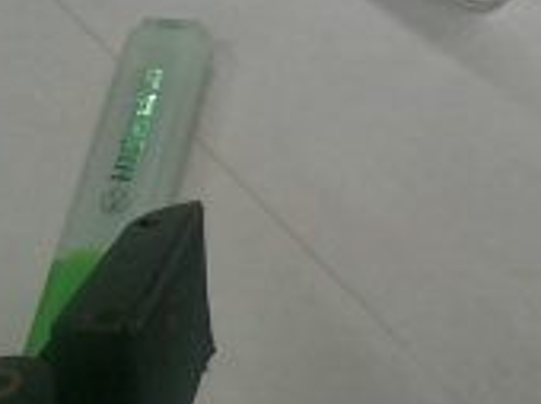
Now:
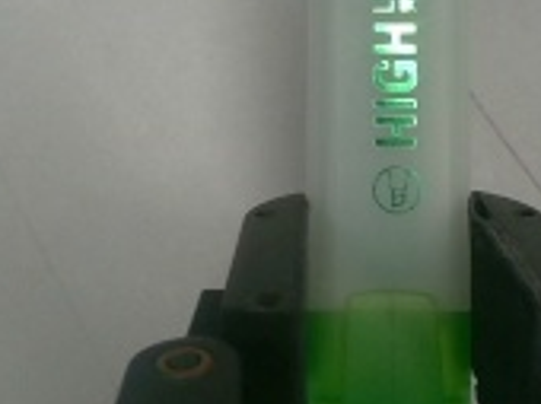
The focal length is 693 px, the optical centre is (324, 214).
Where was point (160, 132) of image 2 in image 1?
out of view
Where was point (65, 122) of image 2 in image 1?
out of view
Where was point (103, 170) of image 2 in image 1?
out of view
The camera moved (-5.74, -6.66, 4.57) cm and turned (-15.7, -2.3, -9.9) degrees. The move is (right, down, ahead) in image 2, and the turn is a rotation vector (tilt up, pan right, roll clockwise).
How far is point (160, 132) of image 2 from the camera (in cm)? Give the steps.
Match in image 1: out of view, so can't triangulate
Depth ≈ 14.6 cm
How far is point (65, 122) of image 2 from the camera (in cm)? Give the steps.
Match in image 1: out of view, so can't triangulate
Depth ≈ 14.7 cm
